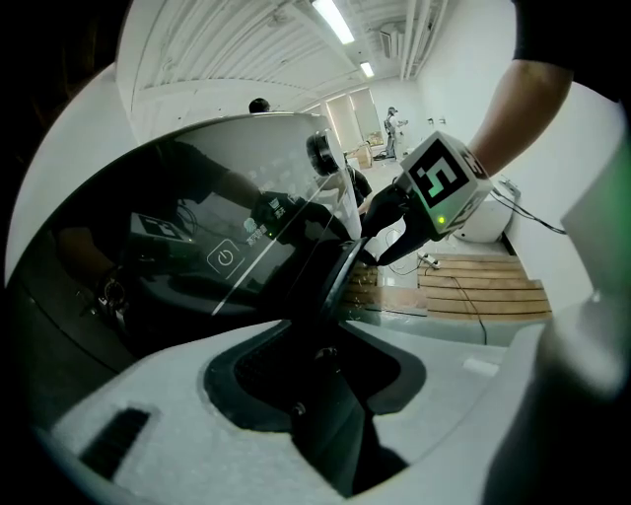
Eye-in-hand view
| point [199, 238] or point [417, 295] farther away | Point [417, 295] |
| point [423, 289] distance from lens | 33 inches |
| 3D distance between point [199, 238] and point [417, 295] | 40 inches |
